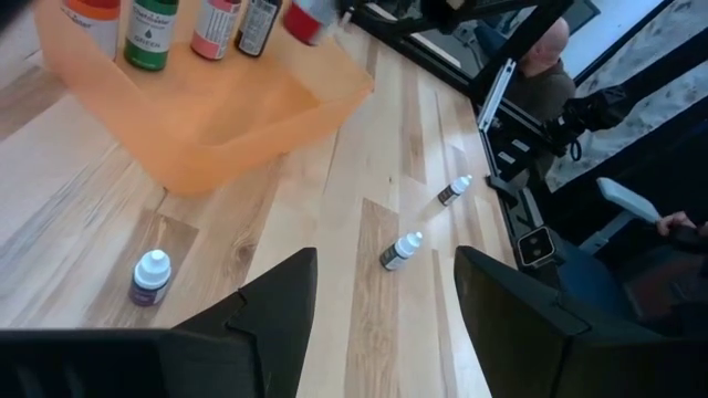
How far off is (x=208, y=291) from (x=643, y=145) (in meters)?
2.66

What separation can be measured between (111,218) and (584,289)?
135.0 centimetres

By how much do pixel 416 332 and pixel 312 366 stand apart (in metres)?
0.11

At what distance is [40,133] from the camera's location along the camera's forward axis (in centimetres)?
24.7

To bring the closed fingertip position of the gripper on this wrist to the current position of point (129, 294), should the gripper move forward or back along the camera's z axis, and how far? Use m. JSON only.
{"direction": "forward", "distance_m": 0.104}

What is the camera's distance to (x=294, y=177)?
353 mm

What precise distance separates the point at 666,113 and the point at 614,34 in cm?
122.0

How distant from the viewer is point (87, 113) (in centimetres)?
27.5

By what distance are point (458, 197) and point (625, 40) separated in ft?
10.68

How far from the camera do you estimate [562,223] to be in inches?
91.79

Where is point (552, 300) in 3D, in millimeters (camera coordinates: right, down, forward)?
(39, 19, 70)

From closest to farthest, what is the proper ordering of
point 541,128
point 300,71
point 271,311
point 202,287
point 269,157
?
point 271,311, point 202,287, point 269,157, point 300,71, point 541,128

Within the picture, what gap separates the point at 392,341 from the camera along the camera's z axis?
0.30m

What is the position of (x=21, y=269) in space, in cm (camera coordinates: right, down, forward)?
(-18.6, 3.7, 19.7)

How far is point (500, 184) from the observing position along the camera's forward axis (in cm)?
57.9

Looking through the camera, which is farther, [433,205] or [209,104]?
[433,205]

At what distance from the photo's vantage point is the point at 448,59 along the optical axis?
31.59 inches

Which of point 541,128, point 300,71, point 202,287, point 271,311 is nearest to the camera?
point 271,311

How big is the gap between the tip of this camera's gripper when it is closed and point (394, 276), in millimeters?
241

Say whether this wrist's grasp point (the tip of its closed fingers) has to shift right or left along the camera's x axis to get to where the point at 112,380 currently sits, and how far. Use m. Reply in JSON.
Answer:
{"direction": "left", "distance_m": 0.035}

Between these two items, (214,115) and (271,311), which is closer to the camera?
(271,311)

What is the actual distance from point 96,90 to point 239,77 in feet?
0.55

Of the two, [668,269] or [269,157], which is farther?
[668,269]

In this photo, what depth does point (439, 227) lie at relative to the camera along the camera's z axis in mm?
430

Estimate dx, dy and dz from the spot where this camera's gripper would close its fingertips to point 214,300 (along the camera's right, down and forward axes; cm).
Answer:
(-10.7, 4.7, 13.2)

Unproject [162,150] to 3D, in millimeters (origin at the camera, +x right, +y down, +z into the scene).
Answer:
(-133, -35, 243)

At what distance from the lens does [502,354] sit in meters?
0.08
